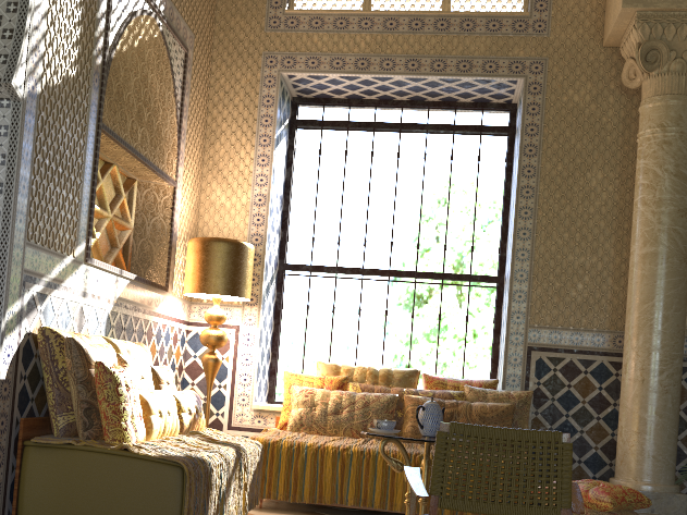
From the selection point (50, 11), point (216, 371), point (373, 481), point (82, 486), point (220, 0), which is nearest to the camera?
point (82, 486)

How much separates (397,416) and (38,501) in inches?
185

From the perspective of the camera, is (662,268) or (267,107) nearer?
(662,268)

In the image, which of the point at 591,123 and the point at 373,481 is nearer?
the point at 373,481

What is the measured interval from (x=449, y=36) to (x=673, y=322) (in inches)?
163

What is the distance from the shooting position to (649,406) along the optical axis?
9834 mm

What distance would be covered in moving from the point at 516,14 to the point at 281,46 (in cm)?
272

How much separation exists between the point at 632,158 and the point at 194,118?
4.92m

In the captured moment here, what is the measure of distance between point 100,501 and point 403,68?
6.76m

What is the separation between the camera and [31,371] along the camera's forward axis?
273 inches

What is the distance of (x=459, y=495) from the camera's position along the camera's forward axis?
4.54 meters

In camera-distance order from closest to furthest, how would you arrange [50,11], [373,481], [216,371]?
[50,11] → [373,481] → [216,371]

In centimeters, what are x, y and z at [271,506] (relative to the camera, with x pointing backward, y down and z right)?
(-993, 262, -75)

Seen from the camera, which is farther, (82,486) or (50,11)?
(50,11)

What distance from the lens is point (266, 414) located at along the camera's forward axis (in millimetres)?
11104

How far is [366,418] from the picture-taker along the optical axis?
10198 millimetres

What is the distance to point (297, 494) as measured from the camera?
31.6 ft

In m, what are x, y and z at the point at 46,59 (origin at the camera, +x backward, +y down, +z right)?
(-7.00, -1.44, -2.16)

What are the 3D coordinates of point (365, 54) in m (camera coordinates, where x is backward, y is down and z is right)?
(-11.57, -2.35, 0.24)

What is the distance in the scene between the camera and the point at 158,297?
10.0 metres

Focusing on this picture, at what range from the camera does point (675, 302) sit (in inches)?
393

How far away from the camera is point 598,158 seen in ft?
36.6

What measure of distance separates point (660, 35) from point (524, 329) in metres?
3.32
